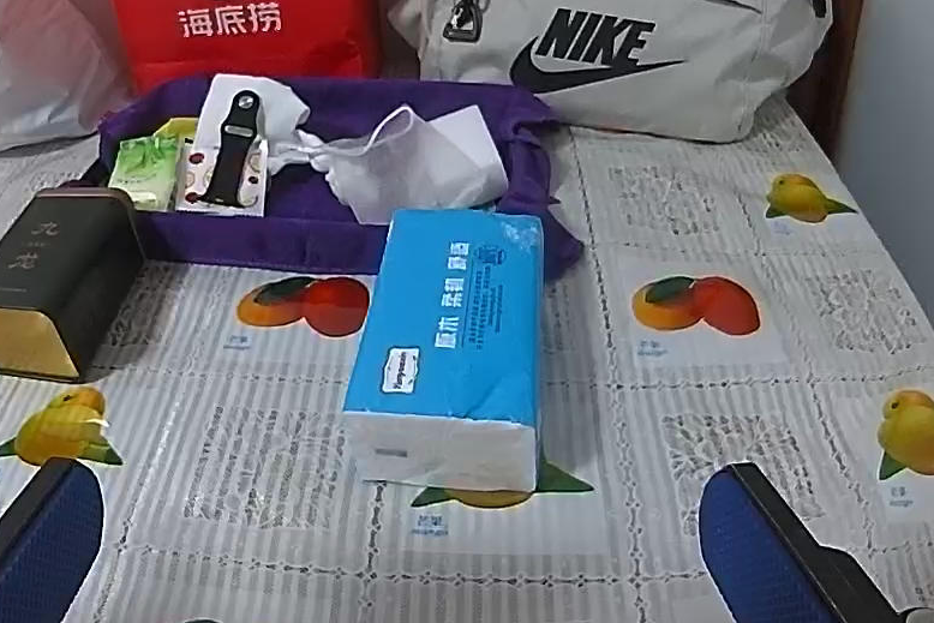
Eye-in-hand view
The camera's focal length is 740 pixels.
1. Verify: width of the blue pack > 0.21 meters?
No.
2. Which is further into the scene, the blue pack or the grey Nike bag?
The grey Nike bag.
